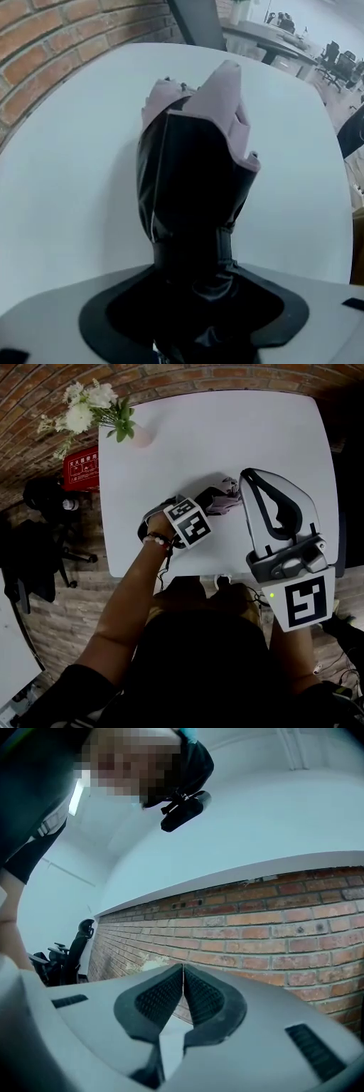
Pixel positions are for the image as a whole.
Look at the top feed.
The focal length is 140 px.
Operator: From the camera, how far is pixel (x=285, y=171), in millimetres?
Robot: 154 mm
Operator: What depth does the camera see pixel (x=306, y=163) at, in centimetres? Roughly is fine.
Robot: 16 cm
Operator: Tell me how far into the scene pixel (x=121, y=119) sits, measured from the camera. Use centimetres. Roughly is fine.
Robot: 19 cm
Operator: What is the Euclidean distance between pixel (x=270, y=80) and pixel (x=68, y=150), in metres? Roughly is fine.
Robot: 0.40 m
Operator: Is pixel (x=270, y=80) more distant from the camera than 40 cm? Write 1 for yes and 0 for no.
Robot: 0
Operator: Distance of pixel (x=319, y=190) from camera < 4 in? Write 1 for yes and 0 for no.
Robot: 0
